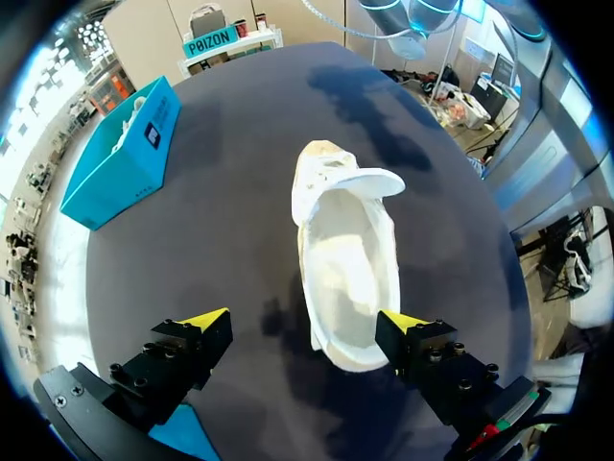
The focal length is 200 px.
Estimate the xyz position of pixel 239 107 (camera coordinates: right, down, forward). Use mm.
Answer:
(-162, -315, 409)

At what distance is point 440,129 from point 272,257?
460mm

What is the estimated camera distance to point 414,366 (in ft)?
0.179

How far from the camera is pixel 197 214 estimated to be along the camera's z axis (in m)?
0.305

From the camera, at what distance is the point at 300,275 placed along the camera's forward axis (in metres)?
0.260

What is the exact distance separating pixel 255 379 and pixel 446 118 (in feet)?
7.485

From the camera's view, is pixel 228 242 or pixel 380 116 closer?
pixel 228 242

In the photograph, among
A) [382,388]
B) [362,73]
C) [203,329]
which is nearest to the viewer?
[203,329]

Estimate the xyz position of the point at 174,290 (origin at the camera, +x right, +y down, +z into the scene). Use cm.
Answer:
(-20.5, 8.6, 26.2)

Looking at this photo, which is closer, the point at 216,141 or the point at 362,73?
the point at 216,141

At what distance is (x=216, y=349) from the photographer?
8.0 centimetres

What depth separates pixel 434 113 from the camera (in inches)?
56.64

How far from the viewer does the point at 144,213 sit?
1.046ft

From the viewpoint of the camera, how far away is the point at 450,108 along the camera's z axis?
1347 mm

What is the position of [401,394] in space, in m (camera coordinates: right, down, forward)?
(0.131, 0.216, 0.189)

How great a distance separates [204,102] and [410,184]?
0.575 metres

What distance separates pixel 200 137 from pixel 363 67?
0.534m

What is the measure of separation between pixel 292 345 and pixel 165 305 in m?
0.209

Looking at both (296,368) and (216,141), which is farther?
(216,141)

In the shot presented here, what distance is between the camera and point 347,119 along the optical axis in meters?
0.361

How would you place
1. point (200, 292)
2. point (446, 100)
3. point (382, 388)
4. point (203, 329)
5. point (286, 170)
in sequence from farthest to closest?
1. point (446, 100)
2. point (286, 170)
3. point (200, 292)
4. point (382, 388)
5. point (203, 329)

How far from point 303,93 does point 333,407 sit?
2.005 feet

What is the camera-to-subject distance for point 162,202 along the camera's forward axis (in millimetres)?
323
